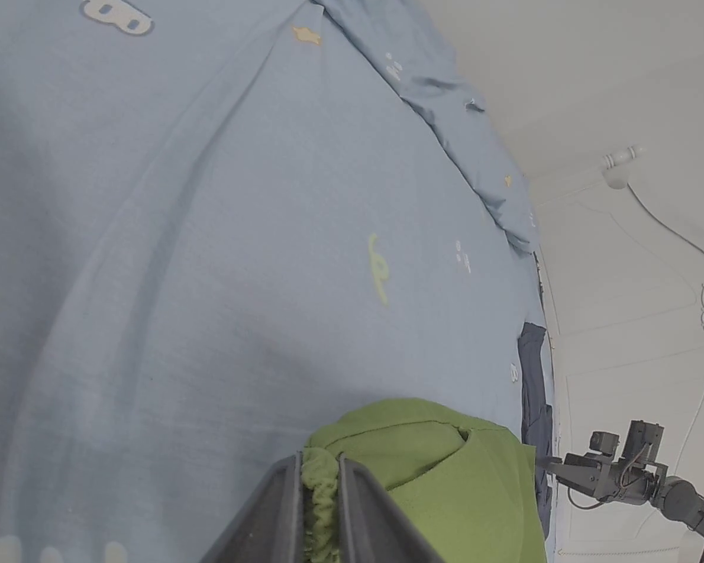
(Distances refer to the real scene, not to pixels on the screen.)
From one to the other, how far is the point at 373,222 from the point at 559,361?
95.9cm

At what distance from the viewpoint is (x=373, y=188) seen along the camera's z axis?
24.8cm

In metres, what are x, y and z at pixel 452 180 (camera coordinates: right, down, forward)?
(0.158, -0.157, 0.463)

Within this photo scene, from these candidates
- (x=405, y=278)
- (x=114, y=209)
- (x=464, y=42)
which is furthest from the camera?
(x=464, y=42)

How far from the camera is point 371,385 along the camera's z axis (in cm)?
17.5

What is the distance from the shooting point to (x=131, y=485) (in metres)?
0.069

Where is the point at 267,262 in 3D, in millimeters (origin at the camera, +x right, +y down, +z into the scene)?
(-40, -9, 142)

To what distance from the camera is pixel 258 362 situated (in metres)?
0.123

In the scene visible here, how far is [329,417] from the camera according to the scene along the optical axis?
14.4 centimetres

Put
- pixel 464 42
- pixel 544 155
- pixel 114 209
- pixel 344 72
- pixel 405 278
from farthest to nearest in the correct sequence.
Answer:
pixel 544 155 → pixel 464 42 → pixel 344 72 → pixel 405 278 → pixel 114 209

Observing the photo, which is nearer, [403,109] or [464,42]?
[403,109]

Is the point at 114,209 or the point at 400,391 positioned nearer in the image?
the point at 114,209

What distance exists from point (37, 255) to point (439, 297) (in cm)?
28.6

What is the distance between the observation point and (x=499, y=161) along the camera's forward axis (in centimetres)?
59.9

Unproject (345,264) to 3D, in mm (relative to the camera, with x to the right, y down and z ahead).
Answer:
(-4, -11, 189)

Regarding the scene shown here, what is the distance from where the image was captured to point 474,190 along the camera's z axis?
0.579 metres

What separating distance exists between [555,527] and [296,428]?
100.1 cm

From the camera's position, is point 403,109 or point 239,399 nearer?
point 239,399

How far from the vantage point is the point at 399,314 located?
0.222 metres

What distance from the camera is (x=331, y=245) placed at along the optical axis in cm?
18.4

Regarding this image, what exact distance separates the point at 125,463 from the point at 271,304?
0.288 feet

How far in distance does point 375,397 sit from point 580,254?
1.131 metres

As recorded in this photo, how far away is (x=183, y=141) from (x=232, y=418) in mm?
123
